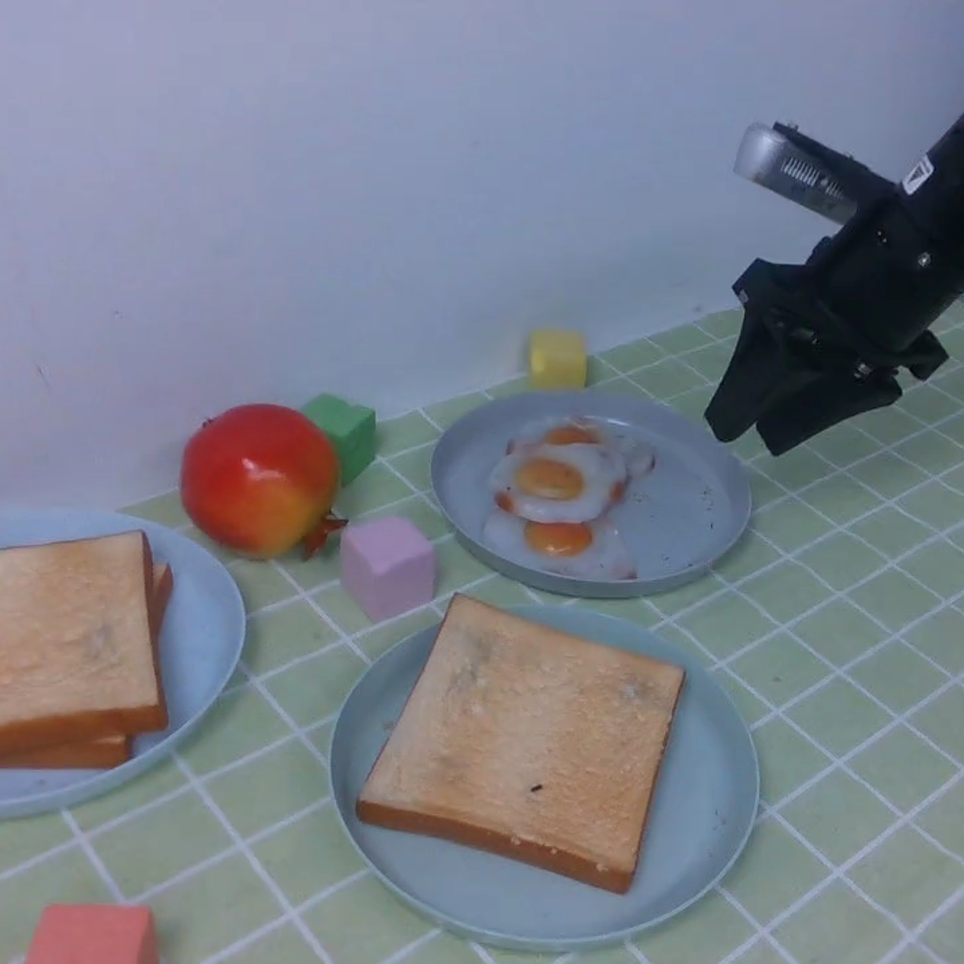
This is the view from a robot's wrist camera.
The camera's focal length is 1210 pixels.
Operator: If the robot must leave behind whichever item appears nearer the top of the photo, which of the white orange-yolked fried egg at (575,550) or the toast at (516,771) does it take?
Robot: the toast
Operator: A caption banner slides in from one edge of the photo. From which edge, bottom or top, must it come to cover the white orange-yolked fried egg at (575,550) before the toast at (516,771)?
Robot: top
